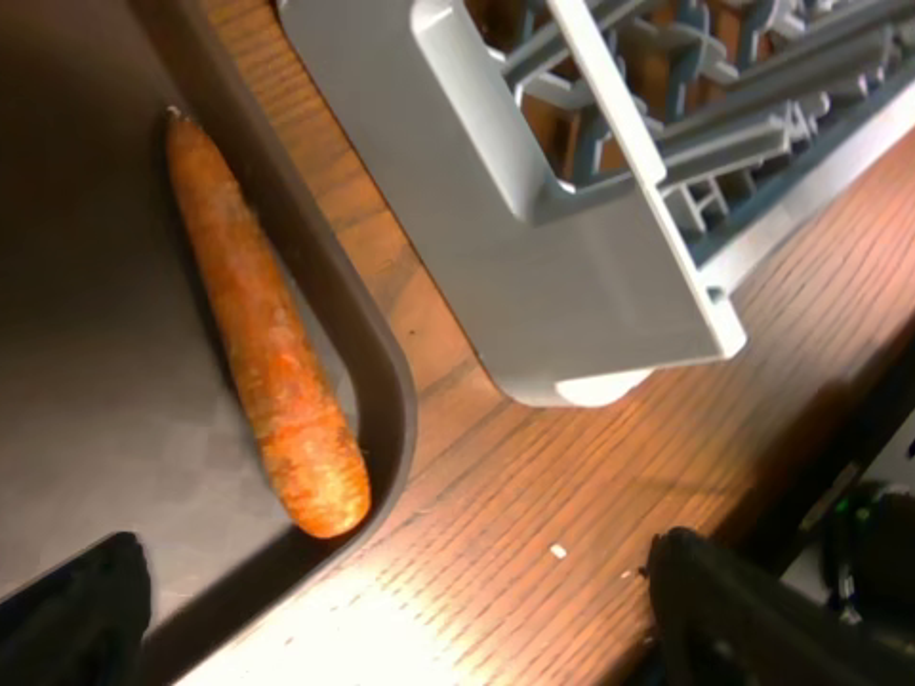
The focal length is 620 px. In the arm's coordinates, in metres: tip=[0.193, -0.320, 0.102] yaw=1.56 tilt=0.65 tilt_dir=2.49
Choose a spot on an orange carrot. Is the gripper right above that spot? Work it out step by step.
Orange carrot: at (307, 446)
Spot straight below the gripper: (264, 476)
Offset right in the image ~ 0.010 m
Offset up in the image ~ 0.009 m
Image right, in the arm's axes = (cos(yaw), sin(yaw)) = (cos(1.56), sin(1.56)) = (0.011, 1.000)
Image up, in the arm's axes = (-sin(yaw), cos(yaw)) = (-1.000, 0.011)
Move = offset right * image right + offset up * image up = 0.010 * (0.011, 1.000) + 0.009 * (-1.000, 0.011) = (-0.009, 0.010) m
Target = tip + move = (0.193, -0.320) + (-0.009, 0.010) = (0.184, -0.310) m
Distance to move = sqrt((-0.009)**2 + 0.010**2) = 0.013 m
Lined up (within 0.02 m)? 0.013 < 0.02, so yes
